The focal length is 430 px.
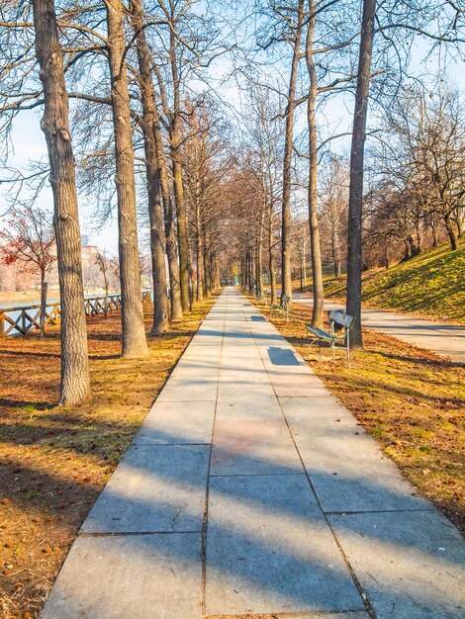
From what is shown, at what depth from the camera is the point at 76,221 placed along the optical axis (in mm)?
5848

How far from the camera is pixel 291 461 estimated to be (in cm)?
402

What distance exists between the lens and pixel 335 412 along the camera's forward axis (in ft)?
17.7

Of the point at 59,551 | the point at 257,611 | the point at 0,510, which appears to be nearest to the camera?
the point at 257,611

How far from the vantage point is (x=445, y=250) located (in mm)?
30531

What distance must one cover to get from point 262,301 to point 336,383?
21.2m

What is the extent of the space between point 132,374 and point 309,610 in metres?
6.01

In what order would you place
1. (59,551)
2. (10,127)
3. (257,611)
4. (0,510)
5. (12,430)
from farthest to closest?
(10,127) → (12,430) → (0,510) → (59,551) → (257,611)

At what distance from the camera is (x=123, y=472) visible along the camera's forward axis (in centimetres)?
387

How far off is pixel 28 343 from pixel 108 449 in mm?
10336

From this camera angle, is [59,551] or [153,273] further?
[153,273]

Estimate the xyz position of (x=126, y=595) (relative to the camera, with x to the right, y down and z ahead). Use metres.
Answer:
(-0.58, 1.55, 2.33)

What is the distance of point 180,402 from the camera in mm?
5941

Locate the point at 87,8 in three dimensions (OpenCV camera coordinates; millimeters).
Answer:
(-2633, -5472, 7840)

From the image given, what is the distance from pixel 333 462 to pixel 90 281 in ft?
125

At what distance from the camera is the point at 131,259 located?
8938mm

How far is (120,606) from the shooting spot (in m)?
2.26

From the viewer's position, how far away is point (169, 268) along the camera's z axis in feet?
57.1

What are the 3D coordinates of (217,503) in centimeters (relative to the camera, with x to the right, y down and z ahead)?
(-12, 147, 327)

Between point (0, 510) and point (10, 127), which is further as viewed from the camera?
point (10, 127)

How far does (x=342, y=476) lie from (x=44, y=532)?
7.76ft

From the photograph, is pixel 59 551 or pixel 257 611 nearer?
pixel 257 611

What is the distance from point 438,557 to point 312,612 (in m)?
0.96
